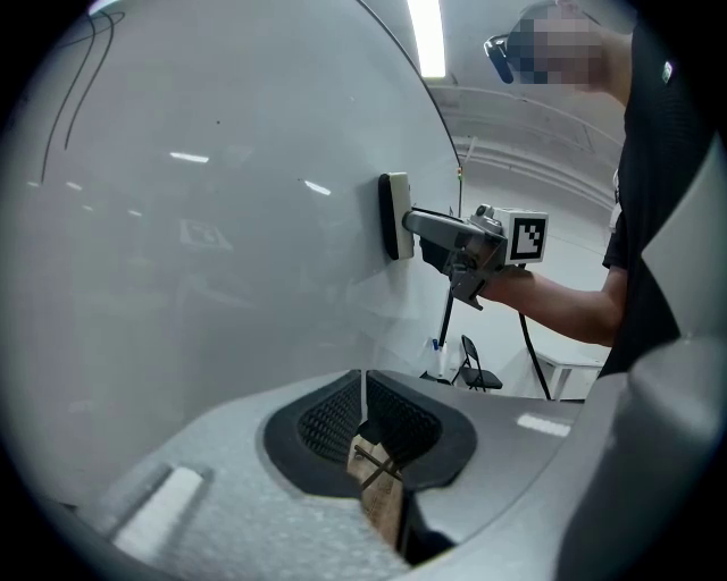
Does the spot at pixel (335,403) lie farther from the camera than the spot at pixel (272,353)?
no
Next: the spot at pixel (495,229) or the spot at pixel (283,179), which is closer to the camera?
spot at pixel (283,179)
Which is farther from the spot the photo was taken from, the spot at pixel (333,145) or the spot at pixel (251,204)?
spot at pixel (333,145)
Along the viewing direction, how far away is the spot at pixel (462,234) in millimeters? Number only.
194
